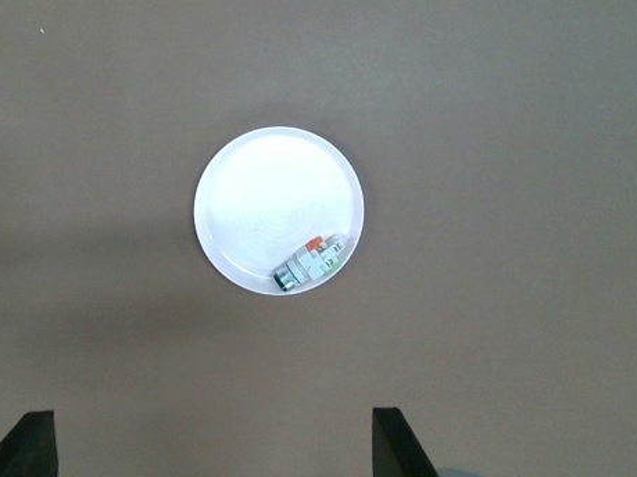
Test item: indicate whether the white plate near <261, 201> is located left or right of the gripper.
right
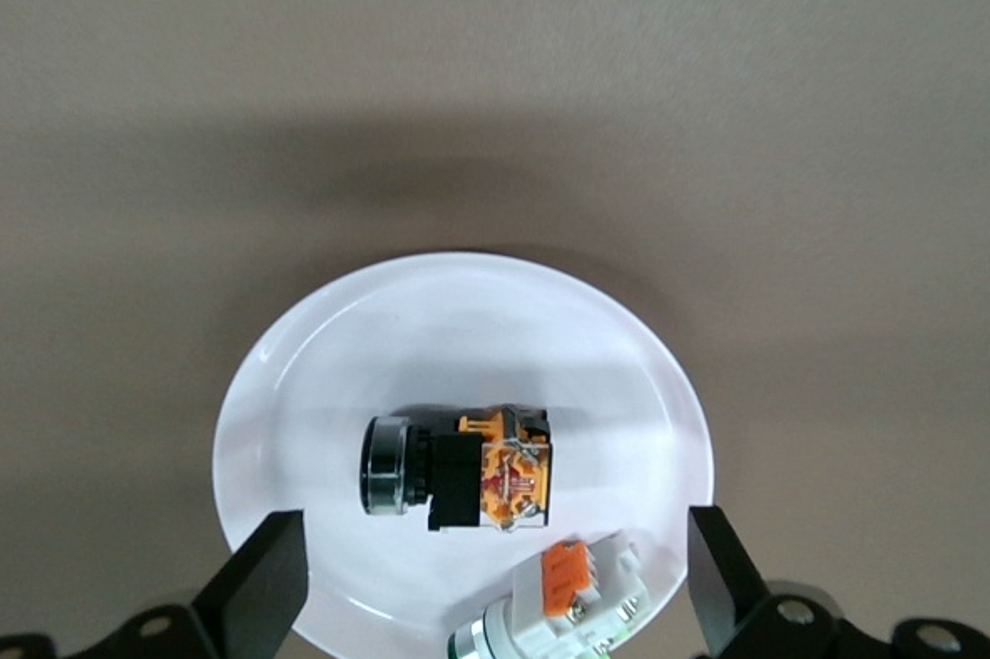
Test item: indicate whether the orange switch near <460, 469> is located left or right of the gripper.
left
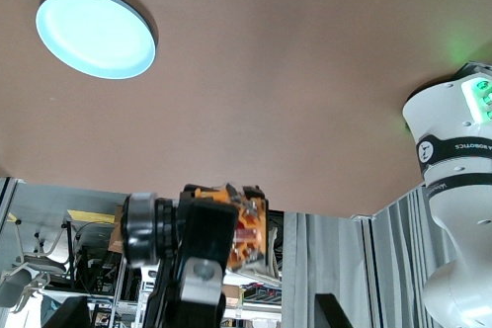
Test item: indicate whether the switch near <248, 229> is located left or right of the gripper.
right
